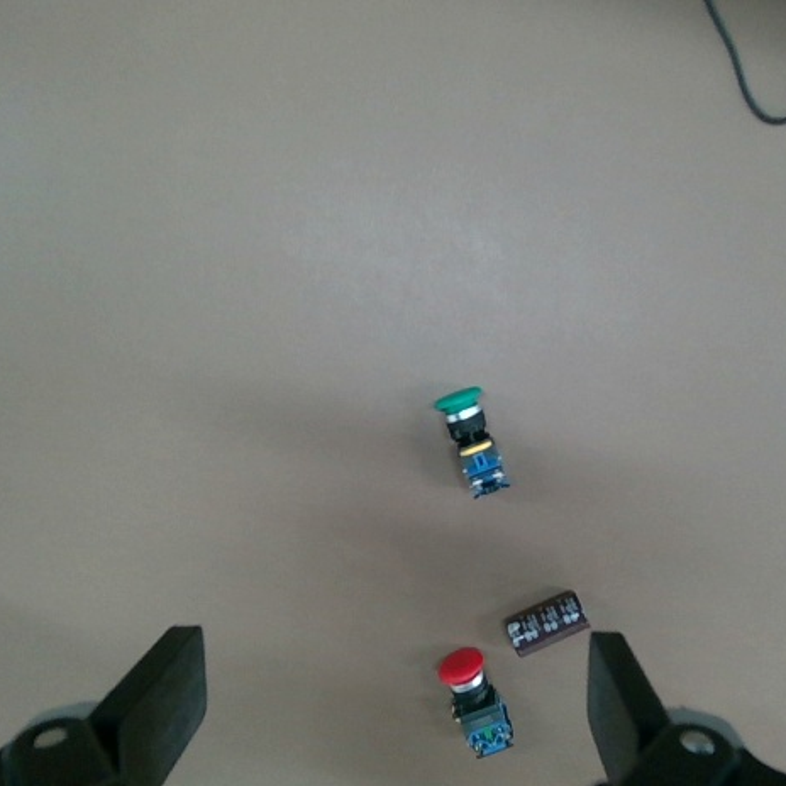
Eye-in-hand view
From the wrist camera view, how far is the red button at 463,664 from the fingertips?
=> 378 mm
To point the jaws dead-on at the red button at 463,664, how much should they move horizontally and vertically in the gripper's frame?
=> 27 mm to the right / 181 mm down
